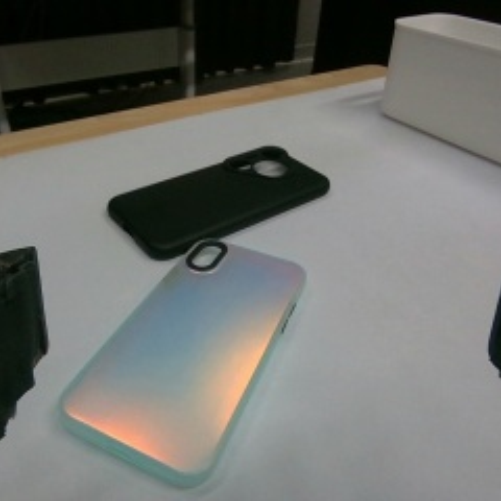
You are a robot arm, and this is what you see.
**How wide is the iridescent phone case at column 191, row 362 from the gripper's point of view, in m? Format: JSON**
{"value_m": 0.075}

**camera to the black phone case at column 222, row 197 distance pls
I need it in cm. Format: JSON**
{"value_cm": 33.3}

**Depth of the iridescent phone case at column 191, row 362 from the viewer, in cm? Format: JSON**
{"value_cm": 22.1}

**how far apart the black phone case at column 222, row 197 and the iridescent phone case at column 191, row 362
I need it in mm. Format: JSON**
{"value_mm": 147}

